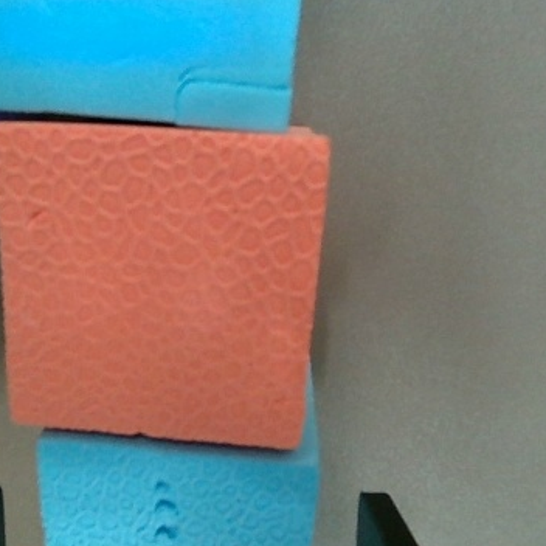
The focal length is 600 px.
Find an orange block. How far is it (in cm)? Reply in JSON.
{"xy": [162, 245], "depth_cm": 10.6}
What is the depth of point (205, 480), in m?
0.121
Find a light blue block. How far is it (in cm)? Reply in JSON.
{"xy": [138, 17], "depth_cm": 9.7}
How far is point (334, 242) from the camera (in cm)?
16.5
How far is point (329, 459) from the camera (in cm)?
18.5
